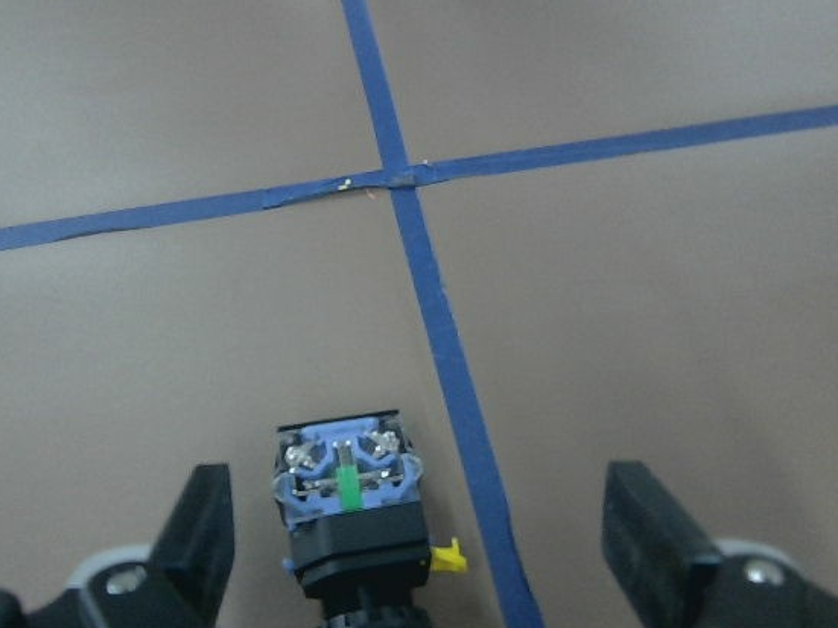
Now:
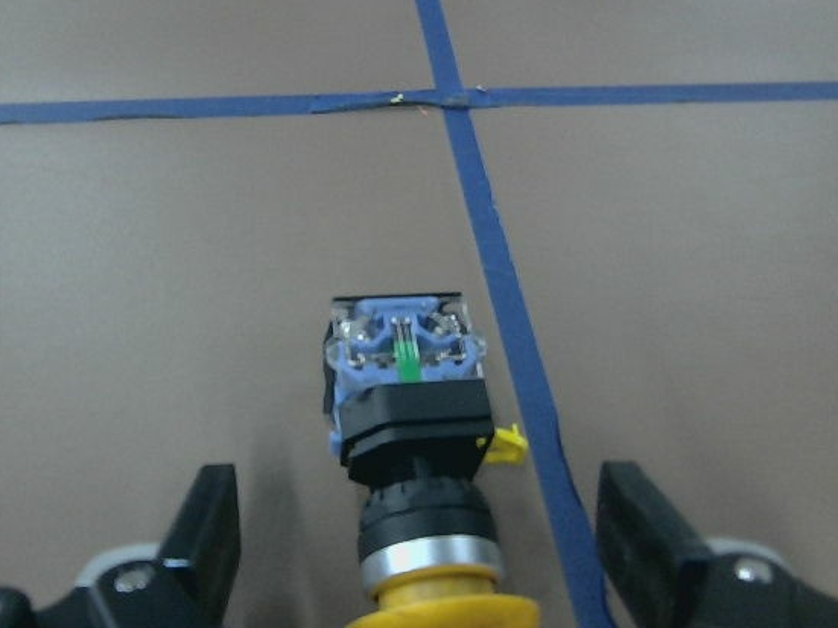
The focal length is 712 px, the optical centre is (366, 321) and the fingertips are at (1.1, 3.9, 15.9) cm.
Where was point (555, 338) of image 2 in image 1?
[506, 425]
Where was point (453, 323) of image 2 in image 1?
[392, 440]
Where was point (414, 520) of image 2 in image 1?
out of view
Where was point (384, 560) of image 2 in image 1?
out of view
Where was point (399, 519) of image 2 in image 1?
out of view
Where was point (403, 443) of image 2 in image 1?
[347, 573]
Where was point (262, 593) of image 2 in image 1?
out of view
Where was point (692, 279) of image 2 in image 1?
[641, 346]
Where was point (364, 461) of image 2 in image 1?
[314, 589]
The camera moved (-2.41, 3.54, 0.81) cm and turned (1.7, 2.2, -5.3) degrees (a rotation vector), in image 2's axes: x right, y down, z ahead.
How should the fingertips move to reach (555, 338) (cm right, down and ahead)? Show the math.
Same point in image 1: (506, 425)
Lens distortion: small
Without the rotation = (506, 425) rotated by (-1.7, -2.2, 5.3) degrees = (467, 457)
Shift in y = 457 - 338 = 119 px
Pixels from centre = 457 - 321 = 136 px
Depth = (focal length * move down - pixels from centre * move ahead) / shift = (712 * 3.54 - 136 * 0.81) / 119 = (2520.48 - 110.16) / 119 = 2410.32 / 119 = 20.3 cm
Right of the camera = (x - centre x) * depth / focal length = (555 - 366) * 20.3 / 712 = 5.4 cm
Down from the camera = (y - centre y) * depth / focal length = (338 - 321) * 20.3 / 712 = 0.5 cm
From the fingertips = (right, down, depth) - fingertips = (5.4, 0.5, 20.3) - (1.1, 3.9, 15.9) = (4.3, -3.4, 4.4) cm
Is that point where the fingertips would close? no
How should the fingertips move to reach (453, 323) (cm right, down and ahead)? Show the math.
Same point in image 1: (392, 440)
Lens distortion: small
Without the rotation = (392, 440) rotated by (-1.7, -2.2, 5.3) degrees = (353, 462)
Shift in y = 462 - 323 = 139 px
Pixels from centre = 462 - 321 = 141 px
Depth = (focal length * move down - pixels from centre * move ahead) / shift = (712 * 3.54 - 141 * 0.81) / 139 = (2520.48 - 114.21) / 139 = 2406.27 / 139 = 17.3 cm
Right of the camera = (x - centre x) * depth / focal length = (453 - 366) * 17.3 / 712 = 2.1 cm
Down from the camera = (y - centre y) * depth / focal length = (323 - 321) * 17.3 / 712 = 0.0 cm
From the fingertips = (right, down, depth) - fingertips = (2.1, 0.0, 17.3) - (1.1, 3.9, 15.9) = (1.0, -3.9, 1.4) cm
Is that point where the fingertips would close? no
